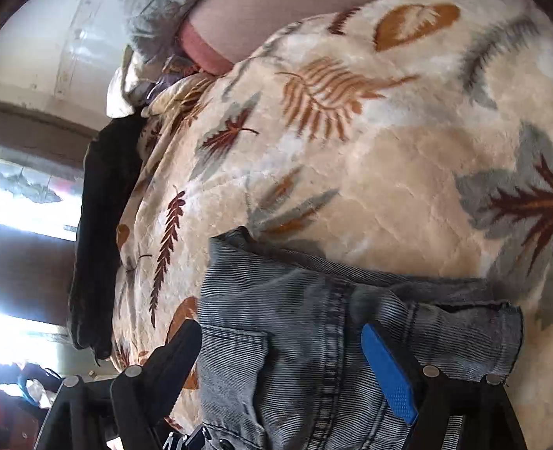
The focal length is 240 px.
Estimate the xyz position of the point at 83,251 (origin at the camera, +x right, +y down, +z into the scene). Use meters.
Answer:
(-0.488, 0.047, 0.458)

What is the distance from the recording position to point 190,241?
310 mm

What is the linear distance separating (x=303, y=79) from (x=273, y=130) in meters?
0.078

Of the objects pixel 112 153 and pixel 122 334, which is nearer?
pixel 122 334

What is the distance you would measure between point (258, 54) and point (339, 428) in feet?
1.692

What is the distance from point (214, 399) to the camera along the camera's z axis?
14.1 cm

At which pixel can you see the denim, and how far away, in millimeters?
(334, 351), 111 millimeters

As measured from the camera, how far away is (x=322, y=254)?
0.185 meters

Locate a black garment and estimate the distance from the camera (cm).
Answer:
[100, 230], 49.1 cm

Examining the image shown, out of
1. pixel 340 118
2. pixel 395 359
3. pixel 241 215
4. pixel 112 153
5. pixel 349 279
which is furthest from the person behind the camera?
pixel 112 153

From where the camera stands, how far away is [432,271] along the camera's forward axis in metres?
0.127

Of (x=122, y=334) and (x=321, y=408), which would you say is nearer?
(x=321, y=408)

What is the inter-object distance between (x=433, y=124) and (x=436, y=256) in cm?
9.3

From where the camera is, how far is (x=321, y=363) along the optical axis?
112mm

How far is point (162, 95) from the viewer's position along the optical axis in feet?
1.746

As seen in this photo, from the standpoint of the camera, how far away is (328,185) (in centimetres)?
19.8

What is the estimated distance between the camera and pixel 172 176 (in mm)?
415

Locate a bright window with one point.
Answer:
(10, 207)

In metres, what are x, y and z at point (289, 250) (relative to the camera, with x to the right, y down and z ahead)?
(0.011, 0.022, 0.202)

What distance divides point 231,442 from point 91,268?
56.6 centimetres
